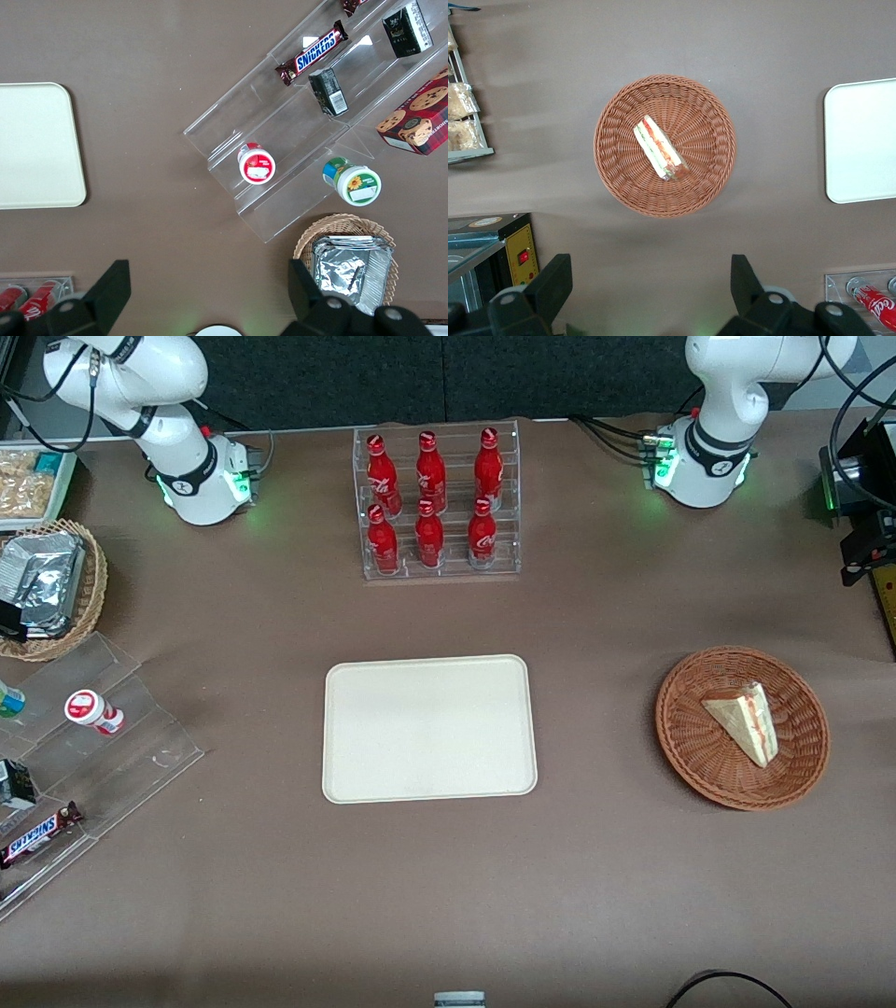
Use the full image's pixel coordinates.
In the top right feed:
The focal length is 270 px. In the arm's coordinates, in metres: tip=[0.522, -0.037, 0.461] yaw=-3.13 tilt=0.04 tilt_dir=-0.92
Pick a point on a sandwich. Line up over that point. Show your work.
Sandwich: at (658, 149)
Going straight down, the gripper lands at: (671, 174)
Offset right in the picture ~ -0.024 m
Offset up in the picture ~ 0.047 m
Picture right, in the arm's axes = (cos(yaw), sin(yaw)) = (cos(-3.13), sin(-3.13)) = (-1.000, -0.012)
Picture up, in the arm's axes = (-sin(yaw), cos(yaw)) = (0.012, -1.000)
Move = offset right * picture right + offset up * picture up = -0.024 * (-1.000, -0.012) + 0.047 * (0.012, -1.000) = (0.025, -0.047) m
New position = tip + move = (0.522, -0.037) + (0.025, -0.047) = (0.547, -0.084) m
Distance to move = sqrt(0.025**2 + (-0.047)**2) = 0.053 m
Lined up to begin with (within 0.02 m)? 0.053 >= 0.02, so no
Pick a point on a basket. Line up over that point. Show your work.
Basket: at (616, 175)
Going straight down, the gripper lands at: (671, 174)
Offset right in the picture ~ -0.123 m
Offset up in the picture ~ -0.012 m
Picture right, in the arm's axes = (cos(yaw), sin(yaw)) = (cos(-3.13), sin(-3.13)) = (-1.000, -0.012)
Picture up, in the arm's axes = (-sin(yaw), cos(yaw)) = (0.012, -1.000)
Move = offset right * picture right + offset up * picture up = -0.123 * (-1.000, -0.012) + (-0.012) * (0.012, -1.000) = (0.123, 0.013) m
New position = tip + move = (0.522, -0.037) + (0.123, 0.013) = (0.645, -0.024) m
Distance to move = sqrt(0.123**2 + 0.013**2) = 0.124 m
Lined up to begin with (within 0.02 m)? 0.124 >= 0.02, so no
